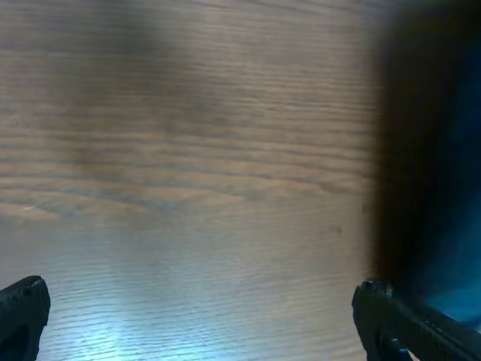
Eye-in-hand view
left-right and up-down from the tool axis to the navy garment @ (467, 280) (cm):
23.2 to the right and 13.0 down
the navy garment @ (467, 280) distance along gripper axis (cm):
14.6
